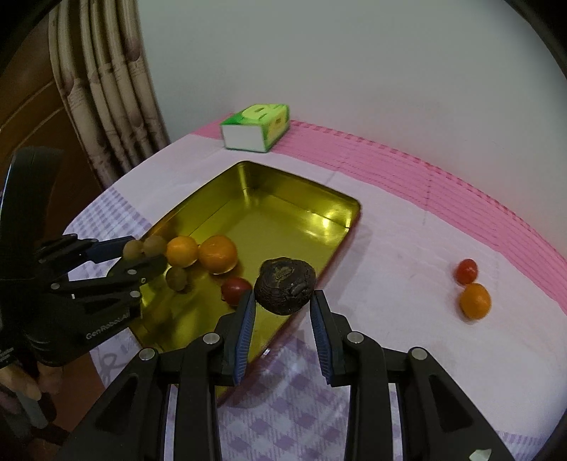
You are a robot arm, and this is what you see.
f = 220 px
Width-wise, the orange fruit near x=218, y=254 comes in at 0.039 meters.
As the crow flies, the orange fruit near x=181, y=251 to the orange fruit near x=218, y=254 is 0.044 meters.
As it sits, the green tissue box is 0.064 meters tall.
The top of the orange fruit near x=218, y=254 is 0.032 meters above the table.
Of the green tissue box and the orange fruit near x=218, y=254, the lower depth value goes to the orange fruit.
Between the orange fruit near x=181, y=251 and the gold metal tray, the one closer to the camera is the orange fruit.
